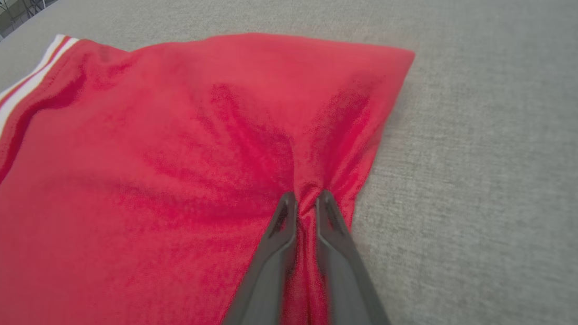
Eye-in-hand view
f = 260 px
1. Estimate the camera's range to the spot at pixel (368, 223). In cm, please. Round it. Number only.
10
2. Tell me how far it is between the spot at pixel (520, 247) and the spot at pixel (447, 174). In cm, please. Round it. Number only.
3
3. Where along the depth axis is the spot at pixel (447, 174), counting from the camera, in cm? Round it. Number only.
10
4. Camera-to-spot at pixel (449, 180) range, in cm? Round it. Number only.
10
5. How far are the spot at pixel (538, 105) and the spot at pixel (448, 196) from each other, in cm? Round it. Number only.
6
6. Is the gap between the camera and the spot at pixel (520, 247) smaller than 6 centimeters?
no
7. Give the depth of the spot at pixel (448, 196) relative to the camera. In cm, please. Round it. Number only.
10
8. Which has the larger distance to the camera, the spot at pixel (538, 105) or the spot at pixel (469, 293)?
spot at pixel (538, 105)
